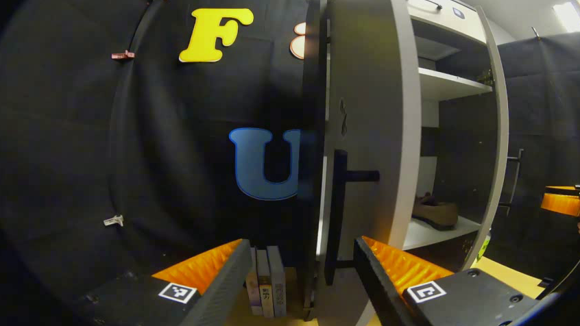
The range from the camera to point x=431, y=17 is 13.7 in.
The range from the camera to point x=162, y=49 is 26.4 in.
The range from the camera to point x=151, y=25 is 24.6 in.
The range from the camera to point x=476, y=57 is 16.2 in.
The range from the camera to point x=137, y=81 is 26.1 in.
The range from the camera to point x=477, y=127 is 18.6 in.
